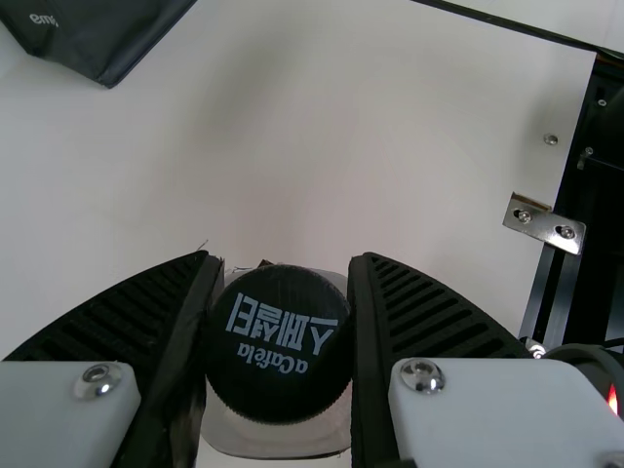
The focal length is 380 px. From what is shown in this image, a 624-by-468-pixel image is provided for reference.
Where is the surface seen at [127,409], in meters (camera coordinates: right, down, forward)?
(-0.031, 0.031, 0.063)

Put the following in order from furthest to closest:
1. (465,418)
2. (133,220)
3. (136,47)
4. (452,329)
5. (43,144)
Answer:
(136,47) → (43,144) → (133,220) → (452,329) → (465,418)

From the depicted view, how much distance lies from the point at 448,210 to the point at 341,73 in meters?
0.200

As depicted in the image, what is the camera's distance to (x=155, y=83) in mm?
430

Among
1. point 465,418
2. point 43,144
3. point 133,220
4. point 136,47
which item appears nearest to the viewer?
point 465,418

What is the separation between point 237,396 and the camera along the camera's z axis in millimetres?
92

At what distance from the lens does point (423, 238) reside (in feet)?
1.155

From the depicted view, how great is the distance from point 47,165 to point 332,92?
310 millimetres

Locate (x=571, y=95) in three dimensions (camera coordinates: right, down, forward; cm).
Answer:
(29.1, -14.9, 42.1)

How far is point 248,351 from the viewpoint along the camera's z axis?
0.093 m

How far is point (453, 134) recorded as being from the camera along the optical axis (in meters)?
0.400

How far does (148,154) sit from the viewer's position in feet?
1.281

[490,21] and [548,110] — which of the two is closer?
[548,110]

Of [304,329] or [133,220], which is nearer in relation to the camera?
[304,329]

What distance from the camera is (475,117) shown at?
0.409 m

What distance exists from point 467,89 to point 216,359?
1.411 feet

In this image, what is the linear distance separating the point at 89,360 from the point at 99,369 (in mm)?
12

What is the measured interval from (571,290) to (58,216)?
0.477 meters

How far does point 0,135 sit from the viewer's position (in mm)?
400

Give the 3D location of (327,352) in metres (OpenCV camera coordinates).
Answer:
(0.004, 0.031, 0.094)

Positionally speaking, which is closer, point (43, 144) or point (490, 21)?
point (43, 144)

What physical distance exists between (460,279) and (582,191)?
0.161 metres

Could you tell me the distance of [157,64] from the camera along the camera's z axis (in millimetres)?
441
